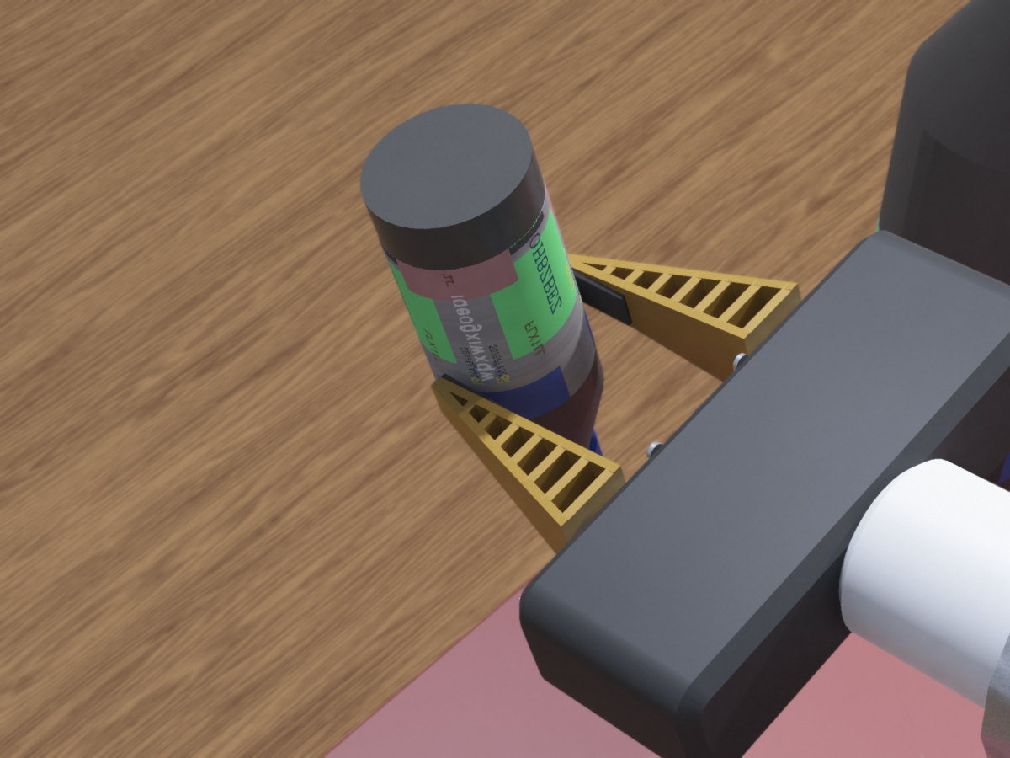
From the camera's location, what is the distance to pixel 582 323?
59.4cm

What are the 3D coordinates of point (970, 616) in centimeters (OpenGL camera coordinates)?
(10.3, -5.3, -48.7)

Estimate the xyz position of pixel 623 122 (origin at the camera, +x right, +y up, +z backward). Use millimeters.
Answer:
(119, 258, -2201)

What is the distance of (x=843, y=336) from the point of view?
54.7 centimetres

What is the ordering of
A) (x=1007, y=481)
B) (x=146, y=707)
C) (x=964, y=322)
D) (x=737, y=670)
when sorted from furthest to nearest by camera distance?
(x=146, y=707) → (x=1007, y=481) → (x=964, y=322) → (x=737, y=670)

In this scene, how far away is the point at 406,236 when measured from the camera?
54.7cm

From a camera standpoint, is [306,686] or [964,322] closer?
[964,322]

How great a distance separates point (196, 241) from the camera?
82.67 inches

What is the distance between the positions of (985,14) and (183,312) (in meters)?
1.348

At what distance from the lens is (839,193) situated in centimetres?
214.0

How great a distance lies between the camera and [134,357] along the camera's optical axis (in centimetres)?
200.9

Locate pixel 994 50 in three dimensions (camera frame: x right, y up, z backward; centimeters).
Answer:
(17.4, 11.7, -77.9)

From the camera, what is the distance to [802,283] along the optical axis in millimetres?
2066

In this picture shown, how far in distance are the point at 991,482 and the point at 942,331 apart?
1.357 feet

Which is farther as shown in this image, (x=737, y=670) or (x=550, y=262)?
(x=550, y=262)

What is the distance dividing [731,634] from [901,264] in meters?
0.117

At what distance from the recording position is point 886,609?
502mm

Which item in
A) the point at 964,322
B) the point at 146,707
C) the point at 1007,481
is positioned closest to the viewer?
the point at 964,322

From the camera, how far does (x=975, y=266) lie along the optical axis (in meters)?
0.830

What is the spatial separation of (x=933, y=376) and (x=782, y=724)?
407 millimetres

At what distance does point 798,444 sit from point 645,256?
156.6 centimetres

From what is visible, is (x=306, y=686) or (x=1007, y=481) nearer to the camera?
(x=1007, y=481)

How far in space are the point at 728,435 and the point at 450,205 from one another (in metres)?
0.090
